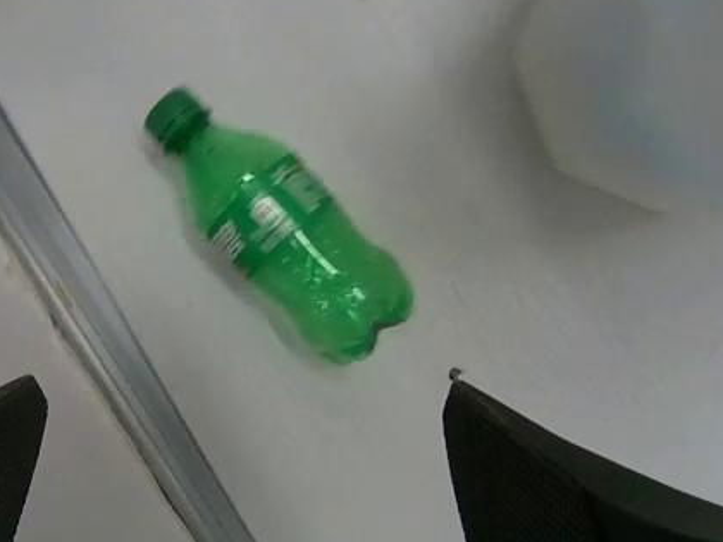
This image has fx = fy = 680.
Tell me which of the green bottle and the aluminium rail sits nearer to the lens.
green bottle

Tell me how long the green bottle is, end to end. [cm] Number only.
15.7

Give me the width of the green bottle, please. [cm] Number only.
5.6

How far is the bin from me, looking through this camera? [cm] Number only.
17.3

